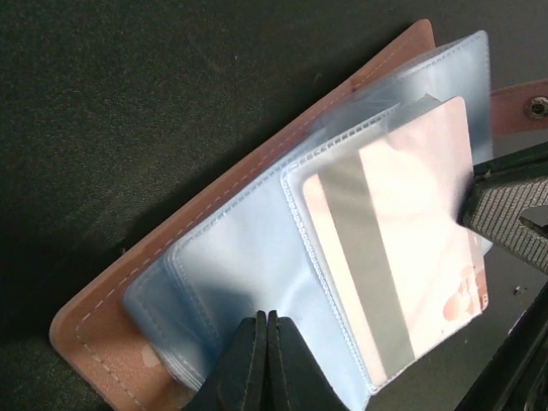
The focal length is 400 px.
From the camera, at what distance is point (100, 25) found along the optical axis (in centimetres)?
7.2

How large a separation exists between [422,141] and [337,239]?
3.6 cm

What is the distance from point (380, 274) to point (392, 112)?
0.05 metres

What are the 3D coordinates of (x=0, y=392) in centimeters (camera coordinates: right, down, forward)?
(-4.7, 3.2, 6.6)

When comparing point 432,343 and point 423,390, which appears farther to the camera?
point 423,390

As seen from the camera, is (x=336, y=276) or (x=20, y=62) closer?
(x=20, y=62)

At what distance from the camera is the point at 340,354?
0.396 ft

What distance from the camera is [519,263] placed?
0.29m

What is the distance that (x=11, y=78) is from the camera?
63mm

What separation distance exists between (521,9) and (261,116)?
0.23 metres

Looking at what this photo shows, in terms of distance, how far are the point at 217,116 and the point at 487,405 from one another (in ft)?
0.97

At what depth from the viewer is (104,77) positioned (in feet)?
0.24

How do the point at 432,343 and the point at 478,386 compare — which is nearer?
the point at 432,343

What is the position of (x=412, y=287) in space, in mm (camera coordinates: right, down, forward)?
(44, 26, 127)

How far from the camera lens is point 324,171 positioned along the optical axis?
10.0 centimetres

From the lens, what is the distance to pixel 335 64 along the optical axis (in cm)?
12.0

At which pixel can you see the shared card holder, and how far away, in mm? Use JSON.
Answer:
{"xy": [242, 268], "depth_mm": 92}

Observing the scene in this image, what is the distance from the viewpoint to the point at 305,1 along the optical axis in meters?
0.11
